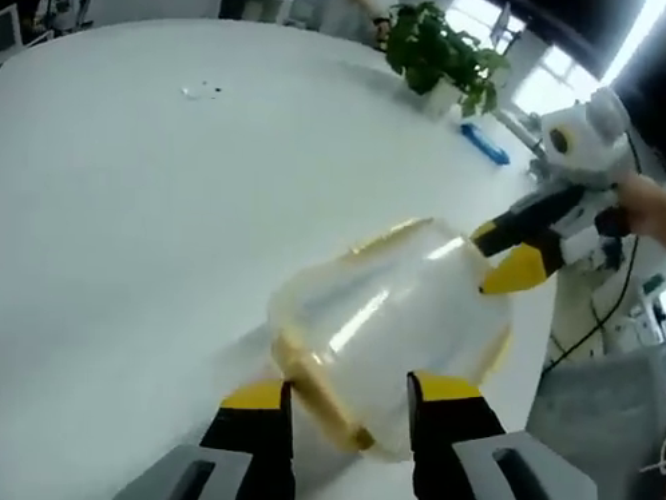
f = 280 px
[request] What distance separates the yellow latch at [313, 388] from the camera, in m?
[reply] 0.111 meters
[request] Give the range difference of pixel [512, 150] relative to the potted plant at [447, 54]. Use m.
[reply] 0.495 meters
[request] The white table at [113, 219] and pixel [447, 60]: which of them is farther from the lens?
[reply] pixel [447, 60]
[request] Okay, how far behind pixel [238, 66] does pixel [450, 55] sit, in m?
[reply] 0.085 meters
